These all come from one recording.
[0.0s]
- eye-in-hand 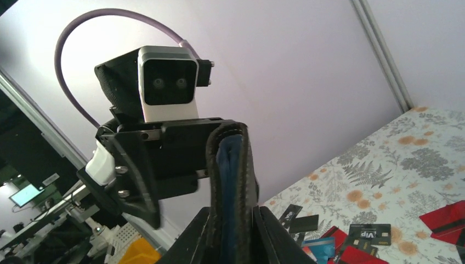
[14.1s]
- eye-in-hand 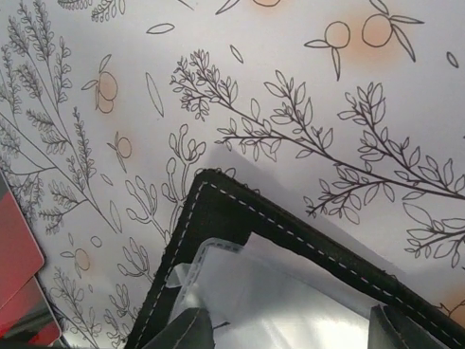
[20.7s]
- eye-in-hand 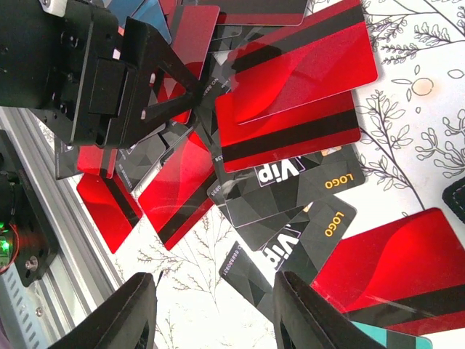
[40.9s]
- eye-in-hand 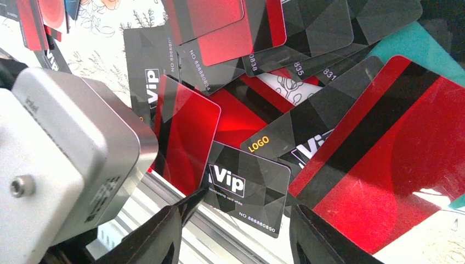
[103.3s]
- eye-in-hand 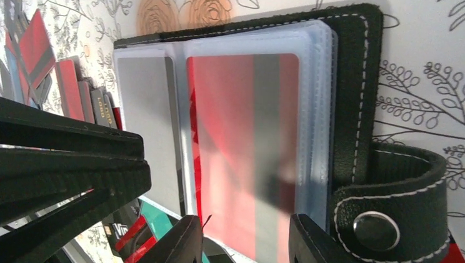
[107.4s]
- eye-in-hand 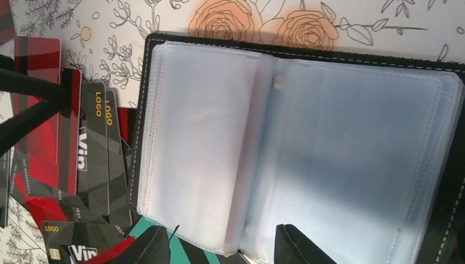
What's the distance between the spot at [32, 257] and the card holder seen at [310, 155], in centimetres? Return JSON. {"answer_cm": 24.4}
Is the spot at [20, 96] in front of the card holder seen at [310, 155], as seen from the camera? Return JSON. {"answer": false}
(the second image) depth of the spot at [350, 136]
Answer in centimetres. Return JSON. {"answer_cm": 9.1}
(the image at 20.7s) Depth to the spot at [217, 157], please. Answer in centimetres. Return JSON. {"answer_cm": 21.9}
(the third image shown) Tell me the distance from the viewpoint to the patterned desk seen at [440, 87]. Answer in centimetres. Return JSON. {"answer_cm": 15.9}
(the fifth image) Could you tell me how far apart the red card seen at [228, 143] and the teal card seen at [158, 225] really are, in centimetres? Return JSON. {"answer_cm": 11.1}
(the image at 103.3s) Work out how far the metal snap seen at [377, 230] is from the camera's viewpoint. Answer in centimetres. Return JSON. {"answer_cm": 6.1}
